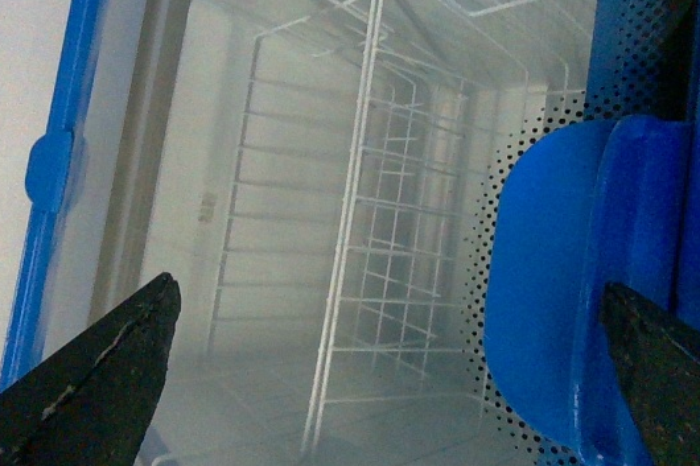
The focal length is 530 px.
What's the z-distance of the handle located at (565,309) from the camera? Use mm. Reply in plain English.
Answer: Its depth is about 111 millimeters.
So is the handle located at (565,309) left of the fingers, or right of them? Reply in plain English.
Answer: Should be right.
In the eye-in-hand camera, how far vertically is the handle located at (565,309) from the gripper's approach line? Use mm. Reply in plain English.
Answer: The handle located at (565,309) is 9 millimeters down.
